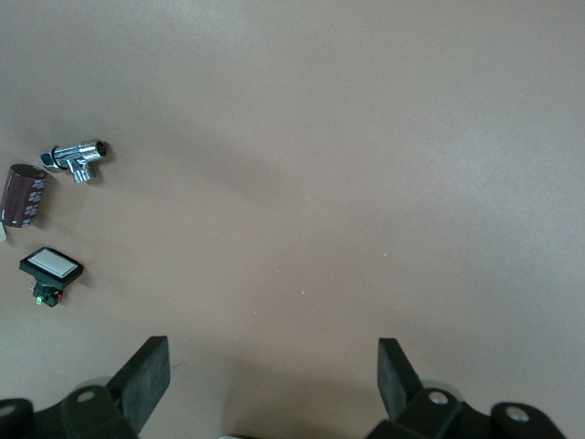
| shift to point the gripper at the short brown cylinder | left 254 millimeters, then up 90 millimeters |
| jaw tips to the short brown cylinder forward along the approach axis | 190 millimeters |
